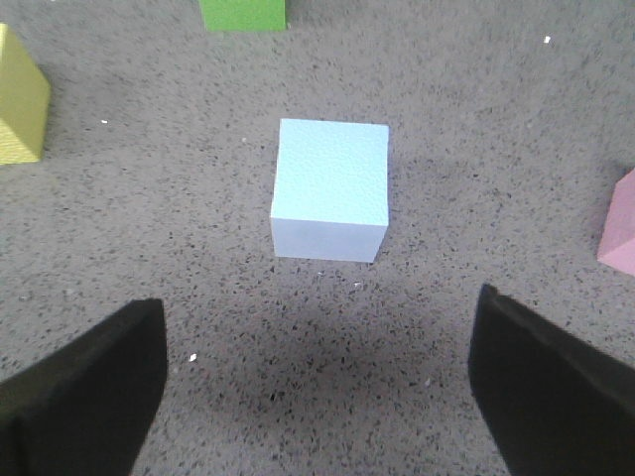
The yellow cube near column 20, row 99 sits 0.303 meters from the camera.
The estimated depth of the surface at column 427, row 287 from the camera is 0.292 meters.
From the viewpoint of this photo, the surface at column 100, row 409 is 0.077 meters away.
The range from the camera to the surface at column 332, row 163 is 0.256 meters.
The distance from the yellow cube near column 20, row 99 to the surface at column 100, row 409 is 0.290 meters.
